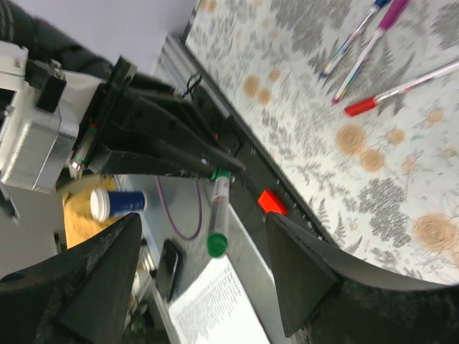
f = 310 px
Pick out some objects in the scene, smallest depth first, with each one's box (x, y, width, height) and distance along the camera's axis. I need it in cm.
1. red plastic object: [344, 97, 33, 20]; 38.3 cm
2. purple marker: [332, 0, 78, 105]; 38.7 cm
3. blue marker: [320, 0, 71, 79]; 39.1 cm
4. white paper: [169, 257, 101, 87]; 65.7 cm
5. black smartphone: [156, 239, 27, 63]; 79.4 cm

